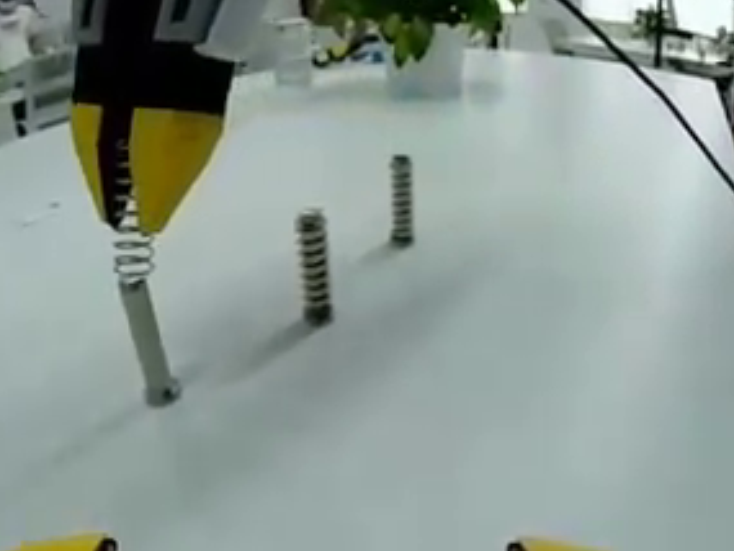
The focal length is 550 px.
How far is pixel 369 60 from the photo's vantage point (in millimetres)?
1565

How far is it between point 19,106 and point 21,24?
59.81 inches

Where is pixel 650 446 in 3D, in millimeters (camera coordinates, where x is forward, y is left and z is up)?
(187, -113, -65)

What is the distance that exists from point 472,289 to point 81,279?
0.252 meters

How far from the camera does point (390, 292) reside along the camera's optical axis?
0.990ft

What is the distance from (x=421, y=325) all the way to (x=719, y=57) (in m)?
3.513

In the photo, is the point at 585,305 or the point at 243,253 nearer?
the point at 585,305

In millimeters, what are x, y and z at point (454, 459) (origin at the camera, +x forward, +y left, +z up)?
(190, -33, -67)

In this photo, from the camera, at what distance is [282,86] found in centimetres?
105.1

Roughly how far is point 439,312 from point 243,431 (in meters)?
0.122

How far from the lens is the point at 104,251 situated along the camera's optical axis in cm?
37.3

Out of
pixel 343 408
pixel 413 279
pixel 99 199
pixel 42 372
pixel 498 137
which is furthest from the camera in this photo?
pixel 498 137

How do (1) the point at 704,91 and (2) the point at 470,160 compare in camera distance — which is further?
(1) the point at 704,91

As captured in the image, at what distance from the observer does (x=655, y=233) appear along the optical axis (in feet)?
1.209

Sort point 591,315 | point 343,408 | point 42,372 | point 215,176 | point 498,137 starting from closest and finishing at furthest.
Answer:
point 343,408, point 42,372, point 591,315, point 215,176, point 498,137

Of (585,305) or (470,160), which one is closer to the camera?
(585,305)

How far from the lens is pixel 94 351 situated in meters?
0.256

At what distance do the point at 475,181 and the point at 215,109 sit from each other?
341mm

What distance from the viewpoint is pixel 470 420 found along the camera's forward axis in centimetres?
20.8

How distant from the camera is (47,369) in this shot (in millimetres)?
241

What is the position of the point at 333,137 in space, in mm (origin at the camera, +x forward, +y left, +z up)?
(640, 39, 165)

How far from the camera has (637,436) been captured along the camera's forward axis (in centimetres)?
19.3

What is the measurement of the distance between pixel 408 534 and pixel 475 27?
0.885 m
